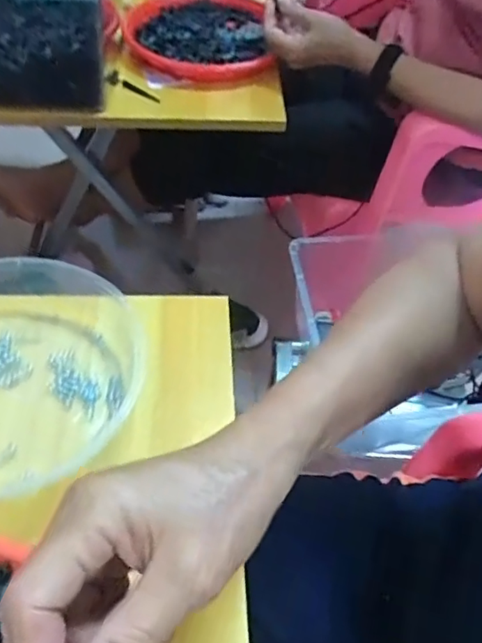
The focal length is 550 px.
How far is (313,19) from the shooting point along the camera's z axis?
2.315ft

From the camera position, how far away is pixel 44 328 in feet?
1.407

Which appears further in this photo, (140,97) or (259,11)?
(259,11)

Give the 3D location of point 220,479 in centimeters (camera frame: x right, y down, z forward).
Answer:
(-0.8, 6.6, 22.5)

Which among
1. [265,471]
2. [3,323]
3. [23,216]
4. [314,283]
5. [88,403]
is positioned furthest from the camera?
[23,216]

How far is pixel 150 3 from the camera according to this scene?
0.853 m

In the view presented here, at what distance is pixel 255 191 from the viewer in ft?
3.024

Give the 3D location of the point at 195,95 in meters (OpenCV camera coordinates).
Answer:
(-0.059, -0.292, 0.713)

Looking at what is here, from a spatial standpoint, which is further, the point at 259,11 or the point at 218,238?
the point at 218,238

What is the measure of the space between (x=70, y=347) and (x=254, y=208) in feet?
3.045

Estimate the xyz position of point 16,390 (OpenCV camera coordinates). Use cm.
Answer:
(-16.1, 5.0, 39.4)

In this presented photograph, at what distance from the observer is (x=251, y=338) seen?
1036 mm

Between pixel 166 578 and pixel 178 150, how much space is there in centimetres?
74.2

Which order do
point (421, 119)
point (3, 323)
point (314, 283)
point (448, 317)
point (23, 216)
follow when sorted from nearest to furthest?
point (448, 317) < point (3, 323) < point (421, 119) < point (314, 283) < point (23, 216)

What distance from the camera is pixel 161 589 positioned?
0.202 m

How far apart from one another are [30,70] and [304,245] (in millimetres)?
404

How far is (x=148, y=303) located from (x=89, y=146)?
0.569 metres

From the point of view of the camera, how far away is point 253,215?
129.4 cm

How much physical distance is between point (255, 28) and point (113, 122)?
299 millimetres

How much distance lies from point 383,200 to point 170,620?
738 millimetres

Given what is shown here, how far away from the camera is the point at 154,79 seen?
0.743 metres

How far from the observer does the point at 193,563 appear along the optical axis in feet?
0.679

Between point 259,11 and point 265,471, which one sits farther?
point 259,11
